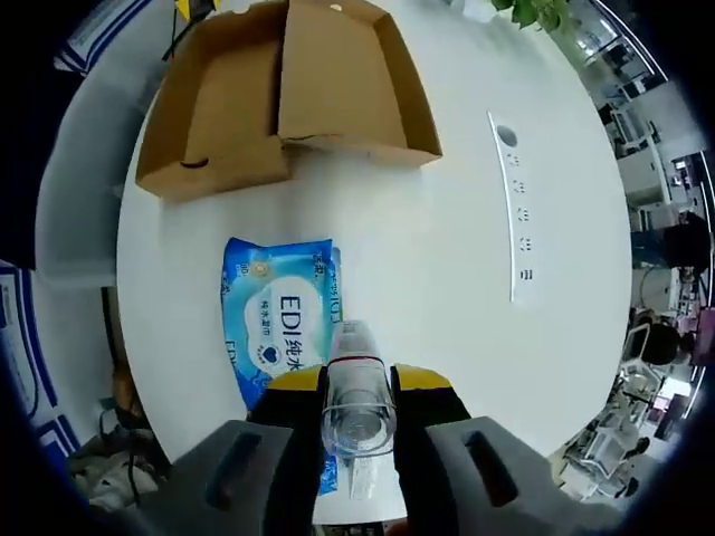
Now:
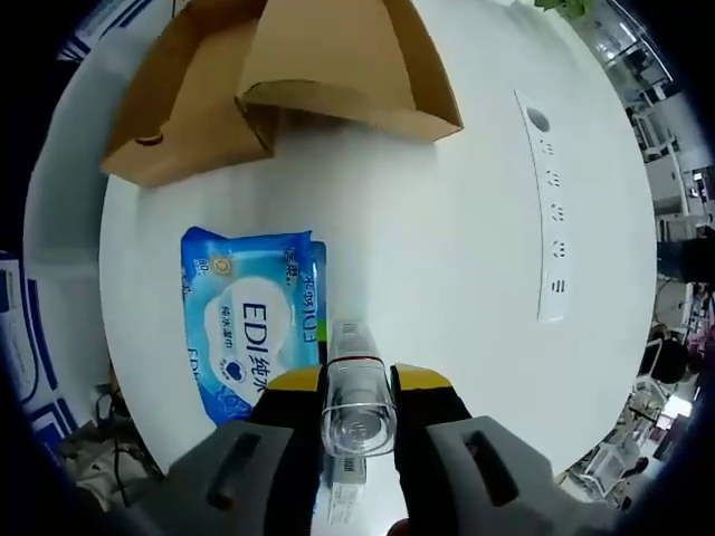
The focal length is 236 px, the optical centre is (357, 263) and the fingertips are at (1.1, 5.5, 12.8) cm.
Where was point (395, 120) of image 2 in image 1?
[390, 152]
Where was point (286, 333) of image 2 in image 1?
[316, 318]
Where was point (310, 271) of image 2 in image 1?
[334, 269]
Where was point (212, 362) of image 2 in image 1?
[250, 349]
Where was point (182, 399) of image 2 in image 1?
[215, 389]
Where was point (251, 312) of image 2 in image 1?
[287, 303]
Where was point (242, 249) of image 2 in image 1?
[279, 254]
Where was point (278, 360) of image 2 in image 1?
[309, 340]
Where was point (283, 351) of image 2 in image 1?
[313, 332]
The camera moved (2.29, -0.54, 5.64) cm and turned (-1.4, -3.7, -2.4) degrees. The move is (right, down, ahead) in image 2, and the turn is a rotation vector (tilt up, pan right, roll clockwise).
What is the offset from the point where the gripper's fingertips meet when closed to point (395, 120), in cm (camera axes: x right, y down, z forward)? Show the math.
Same point in image 1: (390, 152)
Lens distortion: too large to triangulate
Estimated depth ≈ 13.4 cm
Right of the camera ≈ 2.5 cm
Down from the camera ≈ -9.5 cm
Offset = (right, down, depth) − fingertips = (2.5, -9.5, 13.4) − (1.1, 5.5, 12.8) = (1.4, -15.0, 0.6) cm
Between the fingers? no
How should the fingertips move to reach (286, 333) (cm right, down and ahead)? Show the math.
Same point in image 1: (316, 318)
Lens distortion: small
Corrected for the turn = (316, 318) rotated by (1.4, 3.7, 2.4) degrees = (330, 310)
Shift in x = 330 − 286 = 44 px
Pixels from centre = 330 − 357 = -27 px
Depth = (focal length × move right − pixels from centre × move ahead) / shift = (236 × 2.29 − (-27) × 5.64) / 44 = (540.44 − (-152.28)) / 44 = 692.72 / 44 = 15.7 cm
Right of the camera ≈ -5.1 cm
Down from the camera ≈ 4.9 cm
Offset = (right, down, depth) − fingertips = (-5.1, 4.9, 15.7) − (1.1, 5.5, 12.8) = (-6.2, -0.6, 2.9) cm
Between the fingers? no
